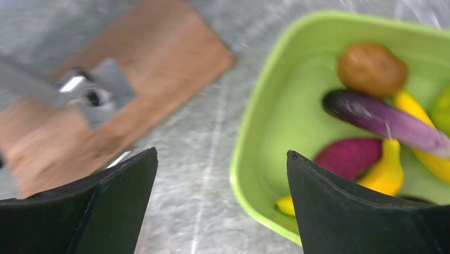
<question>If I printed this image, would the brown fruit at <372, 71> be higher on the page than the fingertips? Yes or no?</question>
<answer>Yes</answer>
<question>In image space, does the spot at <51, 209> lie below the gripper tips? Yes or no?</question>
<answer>Yes</answer>
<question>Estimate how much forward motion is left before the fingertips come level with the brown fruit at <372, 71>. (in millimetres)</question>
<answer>Approx. 155 mm</answer>
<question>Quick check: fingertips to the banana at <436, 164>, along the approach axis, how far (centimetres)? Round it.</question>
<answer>Approx. 6 cm</answer>
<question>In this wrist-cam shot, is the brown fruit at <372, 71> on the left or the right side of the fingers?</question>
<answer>Right</answer>
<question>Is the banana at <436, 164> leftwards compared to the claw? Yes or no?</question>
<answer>No</answer>
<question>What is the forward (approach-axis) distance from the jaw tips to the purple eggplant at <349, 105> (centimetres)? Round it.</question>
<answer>Approx. 13 cm</answer>
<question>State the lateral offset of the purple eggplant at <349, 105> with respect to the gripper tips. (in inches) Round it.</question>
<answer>Right 6 in</answer>
